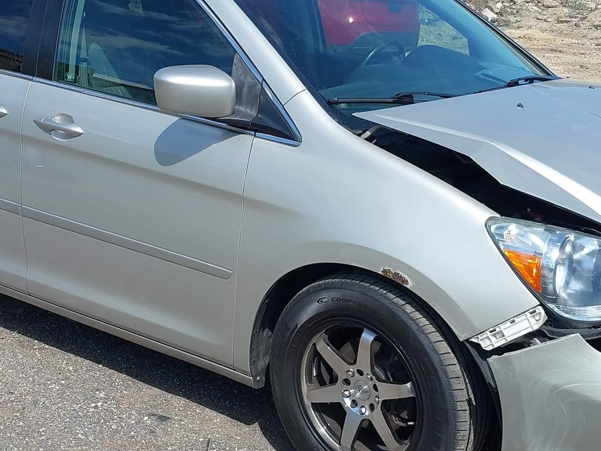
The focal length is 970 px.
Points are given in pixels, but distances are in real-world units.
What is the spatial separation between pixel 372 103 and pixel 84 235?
1285 mm

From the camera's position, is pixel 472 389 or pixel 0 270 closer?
pixel 472 389

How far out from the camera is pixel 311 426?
3.44 meters

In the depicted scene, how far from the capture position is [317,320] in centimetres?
329

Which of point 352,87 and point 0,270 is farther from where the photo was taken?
point 0,270

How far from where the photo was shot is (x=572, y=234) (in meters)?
3.00

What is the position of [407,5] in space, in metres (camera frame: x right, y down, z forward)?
(0.48, -0.99, 4.34)

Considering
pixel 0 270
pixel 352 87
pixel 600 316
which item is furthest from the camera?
pixel 0 270

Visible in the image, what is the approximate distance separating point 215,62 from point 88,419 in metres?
1.52

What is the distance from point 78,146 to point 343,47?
1.11 metres

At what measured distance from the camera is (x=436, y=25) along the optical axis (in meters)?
4.36

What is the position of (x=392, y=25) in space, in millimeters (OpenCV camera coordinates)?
(395, -859, 4149)

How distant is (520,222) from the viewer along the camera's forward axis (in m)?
3.02

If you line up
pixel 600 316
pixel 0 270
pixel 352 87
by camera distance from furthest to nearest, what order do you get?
pixel 0 270 → pixel 352 87 → pixel 600 316

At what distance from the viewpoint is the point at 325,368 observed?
135 inches

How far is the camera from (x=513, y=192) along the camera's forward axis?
3.18 m

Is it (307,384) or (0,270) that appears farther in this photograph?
(0,270)

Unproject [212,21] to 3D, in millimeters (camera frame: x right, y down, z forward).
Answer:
(-330, -763, 3605)

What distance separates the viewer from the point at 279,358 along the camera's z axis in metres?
3.44

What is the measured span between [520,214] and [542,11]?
58.2 feet

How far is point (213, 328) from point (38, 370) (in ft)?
3.72

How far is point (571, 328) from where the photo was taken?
2.92 meters

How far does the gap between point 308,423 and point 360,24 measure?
1654mm
